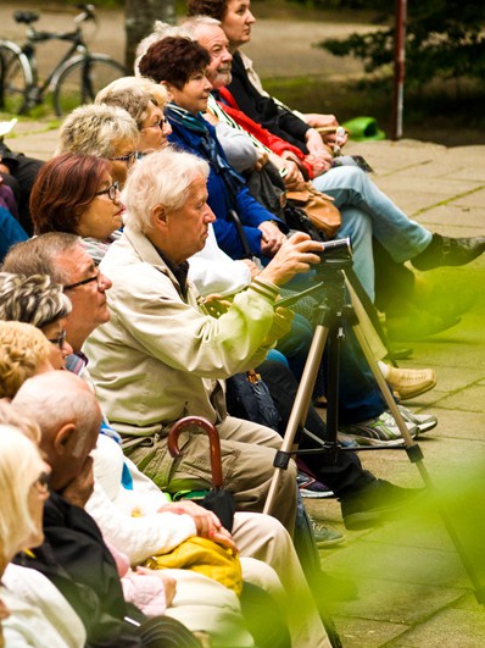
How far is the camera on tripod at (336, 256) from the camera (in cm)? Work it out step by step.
Edge pixels: (319, 254), (352, 254)
Real size ≈ 10.5 cm
Size in pixels = 352 - 319 = 33 px
Focal length ≈ 2400 px
Distance from the camera = focal length · real size / size in pixels = 2400 · 10.5 / 33 = 763.6 cm
